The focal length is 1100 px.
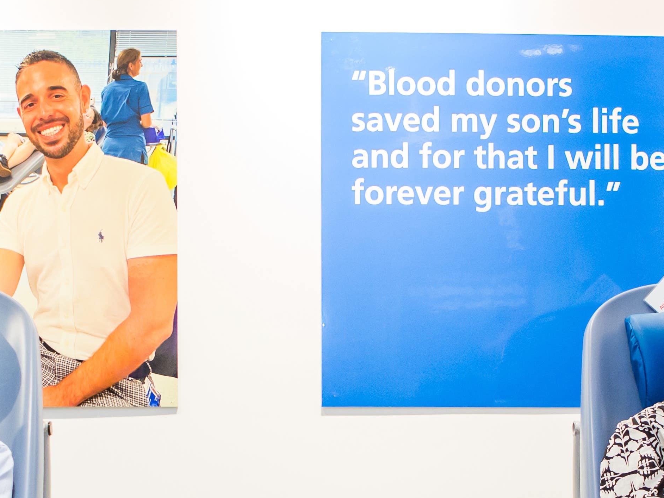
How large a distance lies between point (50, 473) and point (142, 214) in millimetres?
767

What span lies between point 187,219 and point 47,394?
575 mm

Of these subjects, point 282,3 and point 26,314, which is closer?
point 26,314

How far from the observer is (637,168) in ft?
9.55

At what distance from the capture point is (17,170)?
111 inches

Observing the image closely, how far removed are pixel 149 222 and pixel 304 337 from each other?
19.6 inches

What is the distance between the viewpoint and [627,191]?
290cm

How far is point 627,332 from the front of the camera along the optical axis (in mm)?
2302

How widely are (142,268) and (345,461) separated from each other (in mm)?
725

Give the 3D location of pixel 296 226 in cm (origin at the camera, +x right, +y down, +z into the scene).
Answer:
(-9, -6, 287)

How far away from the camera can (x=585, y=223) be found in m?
2.89

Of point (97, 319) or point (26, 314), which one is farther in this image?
point (97, 319)

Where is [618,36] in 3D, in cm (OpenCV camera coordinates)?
(75, -55, 294)

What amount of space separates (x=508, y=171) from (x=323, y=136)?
49cm

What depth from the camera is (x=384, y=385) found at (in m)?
2.85

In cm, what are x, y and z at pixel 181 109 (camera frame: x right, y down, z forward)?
(-39, -36, 287)

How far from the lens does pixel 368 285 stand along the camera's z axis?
286 centimetres

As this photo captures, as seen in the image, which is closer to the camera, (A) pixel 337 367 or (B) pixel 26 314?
(B) pixel 26 314

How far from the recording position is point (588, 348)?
7.25ft

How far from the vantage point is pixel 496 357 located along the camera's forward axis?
2.86 m

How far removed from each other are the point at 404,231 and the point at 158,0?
0.87m
